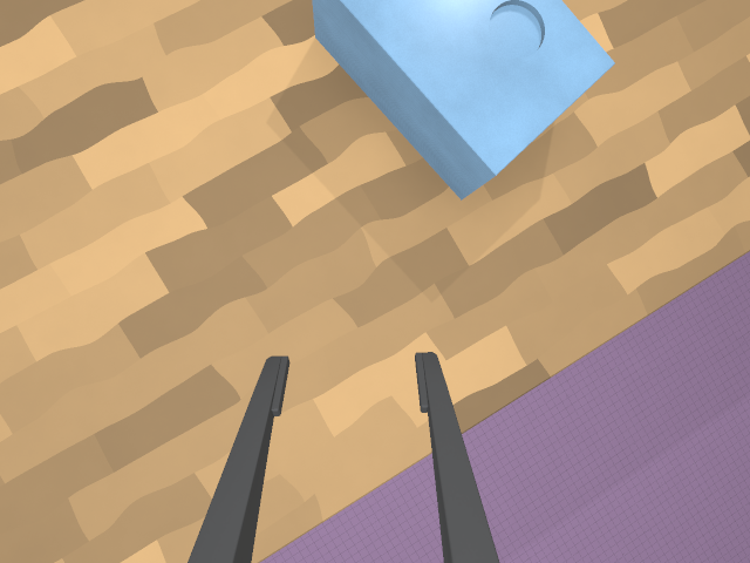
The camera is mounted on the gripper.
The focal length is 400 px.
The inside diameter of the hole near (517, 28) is 37 millimetres.
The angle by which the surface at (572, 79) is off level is 0 degrees.
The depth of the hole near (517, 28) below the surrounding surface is 4 millimetres.
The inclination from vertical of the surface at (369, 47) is 0 degrees.
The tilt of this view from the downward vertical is 6 degrees.
